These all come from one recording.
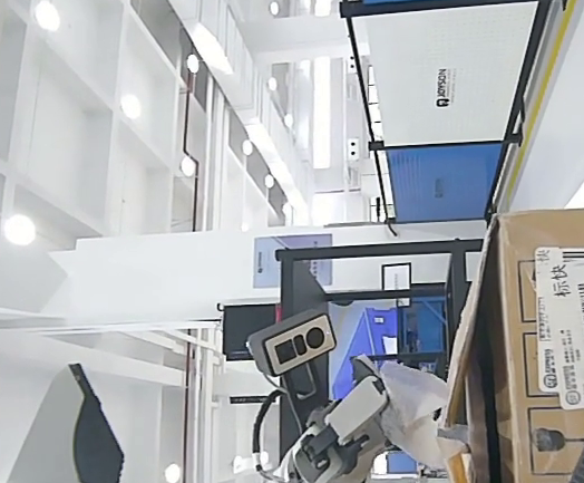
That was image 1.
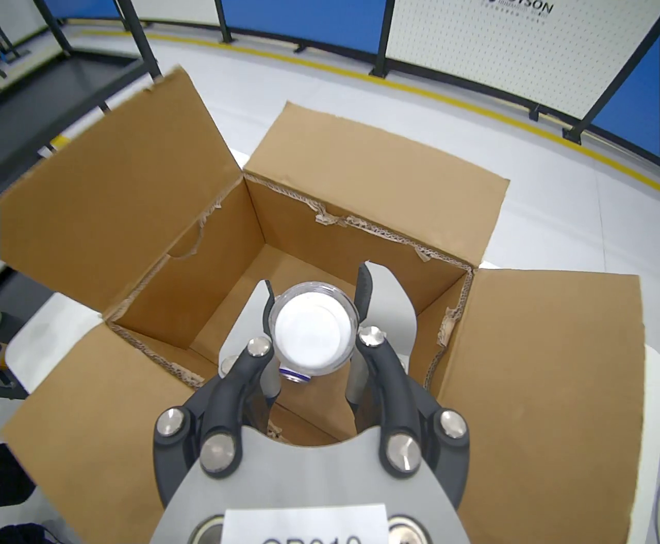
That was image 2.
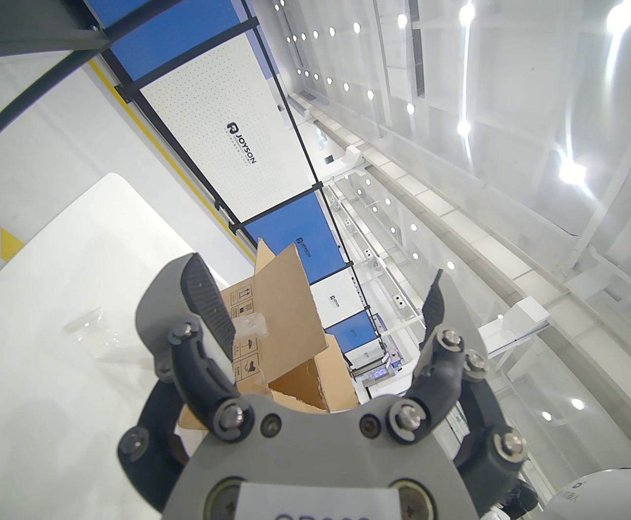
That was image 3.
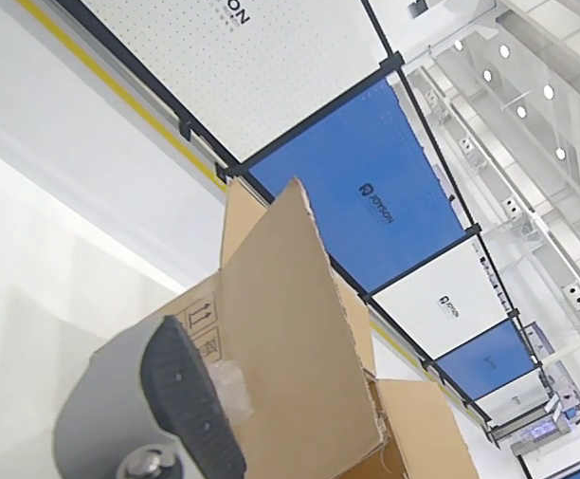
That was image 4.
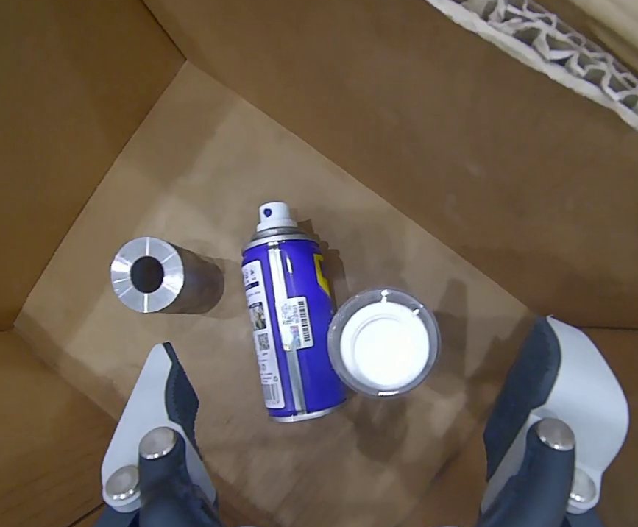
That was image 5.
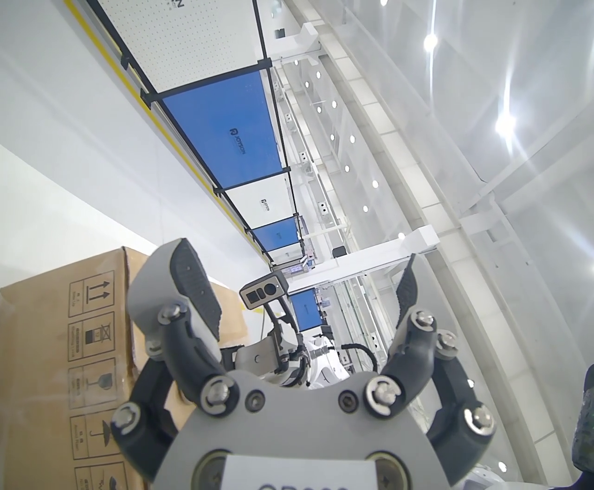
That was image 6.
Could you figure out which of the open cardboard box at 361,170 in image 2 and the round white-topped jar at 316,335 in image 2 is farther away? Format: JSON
{"result": "open cardboard box"}

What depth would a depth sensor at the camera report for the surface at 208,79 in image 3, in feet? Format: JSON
{"result_ft": 6.1}

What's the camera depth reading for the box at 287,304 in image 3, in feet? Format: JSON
{"result_ft": 1.3}

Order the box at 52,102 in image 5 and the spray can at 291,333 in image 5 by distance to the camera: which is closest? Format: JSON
{"result": "spray can"}

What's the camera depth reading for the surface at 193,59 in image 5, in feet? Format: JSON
{"result_ft": 0.8}

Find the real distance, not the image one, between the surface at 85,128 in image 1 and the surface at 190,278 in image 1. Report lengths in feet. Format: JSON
{"result_ft": 6.9}

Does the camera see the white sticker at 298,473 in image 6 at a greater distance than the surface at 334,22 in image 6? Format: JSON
{"result": false}

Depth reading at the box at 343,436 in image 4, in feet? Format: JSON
{"result_ft": 0.8}

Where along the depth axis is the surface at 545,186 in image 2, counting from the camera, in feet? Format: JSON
{"result_ft": 4.7}

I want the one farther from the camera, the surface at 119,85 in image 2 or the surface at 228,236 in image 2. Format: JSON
{"result": "surface at 119,85 in image 2"}

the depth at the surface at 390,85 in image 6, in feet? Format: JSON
{"result_ft": 17.3}

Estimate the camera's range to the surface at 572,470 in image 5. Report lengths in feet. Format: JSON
{"result_ft": 0.2}

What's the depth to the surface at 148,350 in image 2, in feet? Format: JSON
{"result_ft": 0.7}

